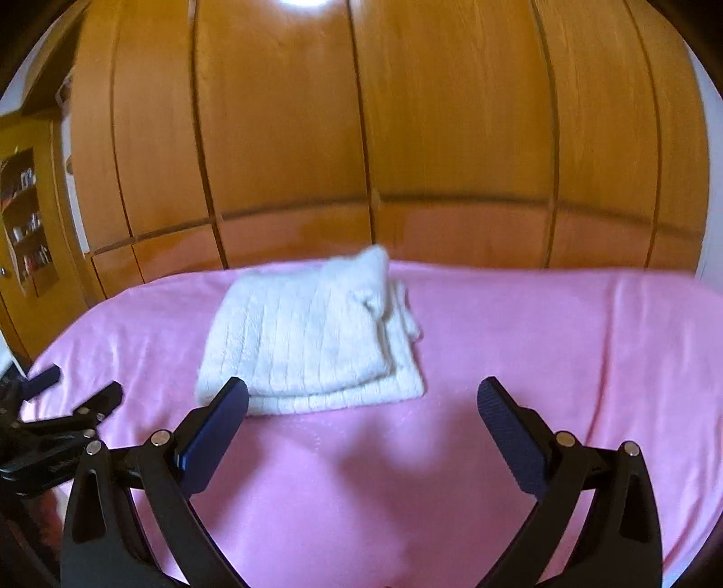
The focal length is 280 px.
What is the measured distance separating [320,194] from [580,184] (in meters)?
0.514

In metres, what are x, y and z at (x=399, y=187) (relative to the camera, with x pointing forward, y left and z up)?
(0.460, -0.069, 0.207)

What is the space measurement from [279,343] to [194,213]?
454mm

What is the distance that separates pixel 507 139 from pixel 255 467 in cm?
57.8

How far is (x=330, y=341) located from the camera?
275 mm

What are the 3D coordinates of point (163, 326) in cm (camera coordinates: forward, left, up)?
(37.6, 32.2, -3.6)

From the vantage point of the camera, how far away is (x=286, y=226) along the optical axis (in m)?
0.526

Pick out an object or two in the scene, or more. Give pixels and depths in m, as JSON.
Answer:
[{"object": "fuzzy ribbed white knit garment", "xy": [312, 343], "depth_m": 0.277}]

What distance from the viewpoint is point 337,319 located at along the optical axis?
0.984ft

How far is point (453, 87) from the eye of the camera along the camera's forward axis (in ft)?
1.138

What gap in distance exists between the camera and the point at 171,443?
0.061 meters

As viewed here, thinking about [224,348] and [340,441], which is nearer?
[340,441]

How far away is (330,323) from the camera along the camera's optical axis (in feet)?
0.984

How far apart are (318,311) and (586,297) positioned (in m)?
0.404

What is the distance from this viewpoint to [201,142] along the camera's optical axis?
0.441 meters

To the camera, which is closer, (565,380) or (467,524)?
(467,524)

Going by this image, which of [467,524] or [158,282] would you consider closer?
[467,524]

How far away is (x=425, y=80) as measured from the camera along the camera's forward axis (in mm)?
349
